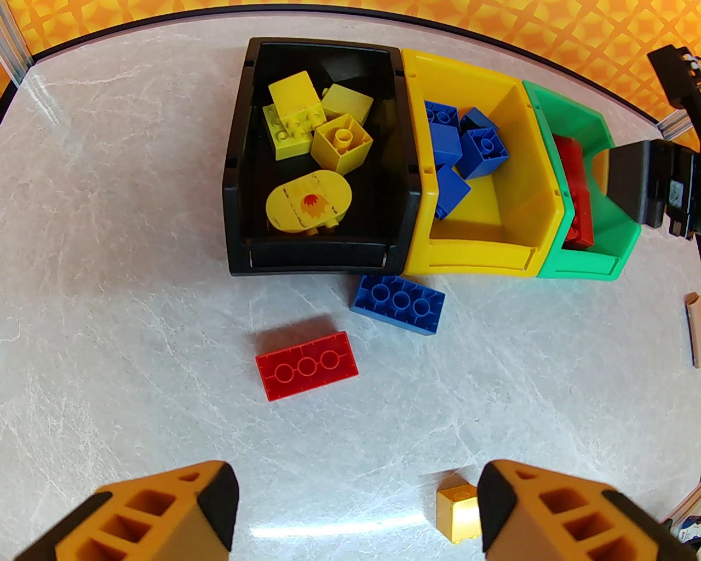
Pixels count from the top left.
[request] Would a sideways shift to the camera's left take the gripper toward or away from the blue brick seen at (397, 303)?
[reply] away from
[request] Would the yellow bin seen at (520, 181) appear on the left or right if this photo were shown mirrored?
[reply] left
